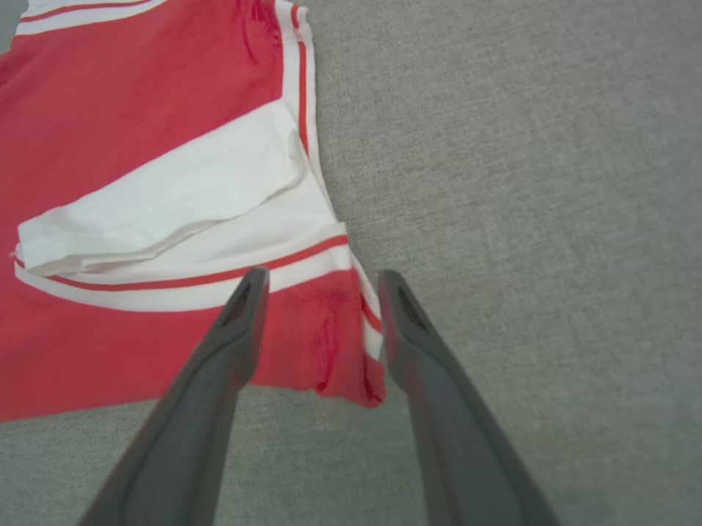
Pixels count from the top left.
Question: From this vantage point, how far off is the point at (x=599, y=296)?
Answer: 13.2 centimeters.

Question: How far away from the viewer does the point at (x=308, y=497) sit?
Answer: 13.5 centimeters.

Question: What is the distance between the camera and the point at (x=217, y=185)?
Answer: 15.0 centimeters.

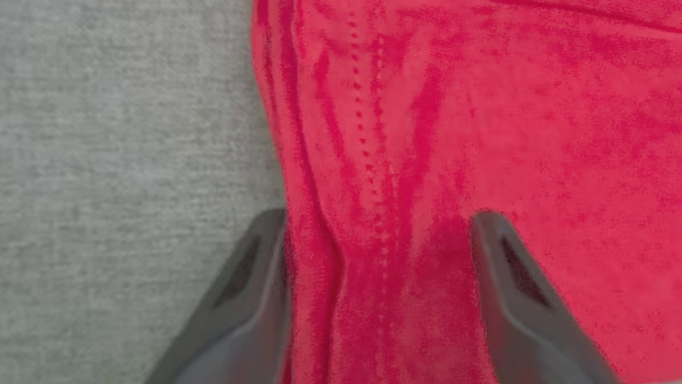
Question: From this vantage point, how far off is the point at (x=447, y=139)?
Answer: 11.6 centimeters.

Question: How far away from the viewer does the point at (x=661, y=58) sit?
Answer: 12.5 centimeters.

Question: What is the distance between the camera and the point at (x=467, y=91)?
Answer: 11.9 centimeters.

